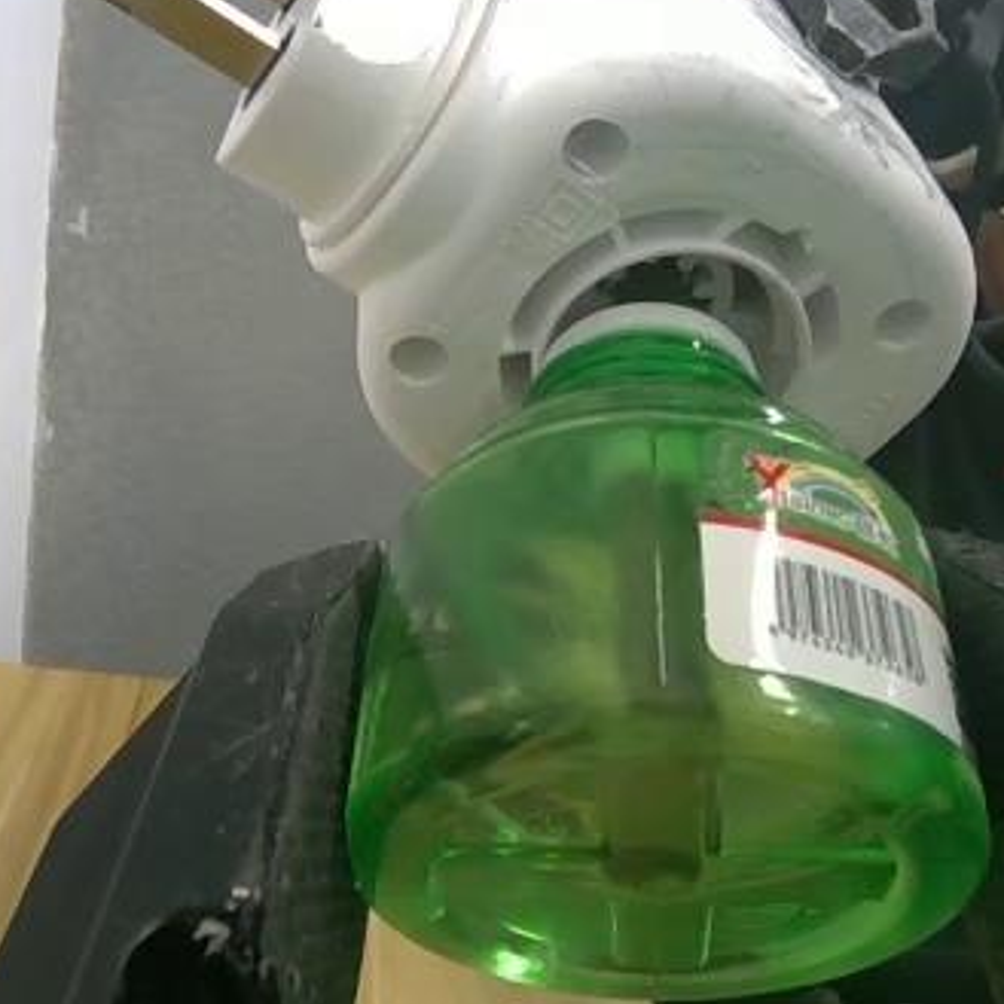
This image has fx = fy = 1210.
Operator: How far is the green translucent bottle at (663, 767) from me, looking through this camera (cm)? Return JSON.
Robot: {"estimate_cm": 6.7}
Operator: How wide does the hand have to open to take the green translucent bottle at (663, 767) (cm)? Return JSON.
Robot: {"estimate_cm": 3.8}
